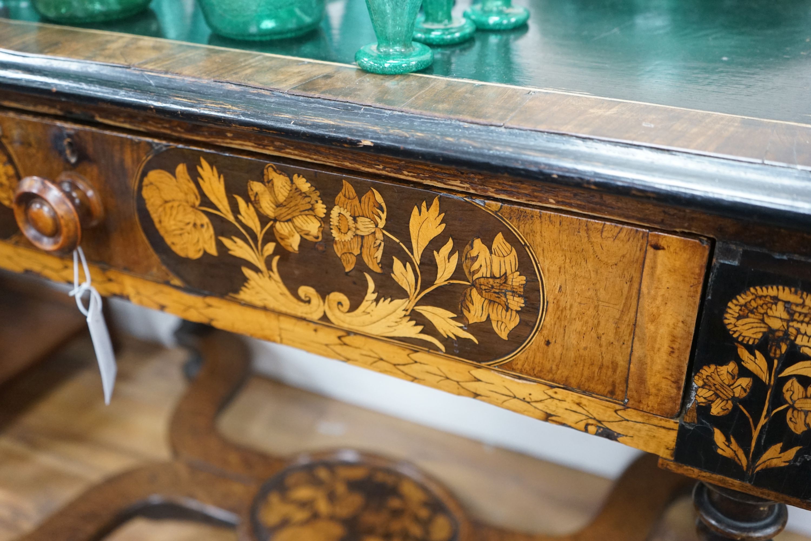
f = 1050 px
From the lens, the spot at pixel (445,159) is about 35.1 cm away.
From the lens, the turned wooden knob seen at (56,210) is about 41.6 cm away.
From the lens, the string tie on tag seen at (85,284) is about 45.5 cm away.
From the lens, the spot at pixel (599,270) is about 35.4 cm away.
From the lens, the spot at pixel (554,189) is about 34.8 cm away.
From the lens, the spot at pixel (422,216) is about 37.1 cm away.
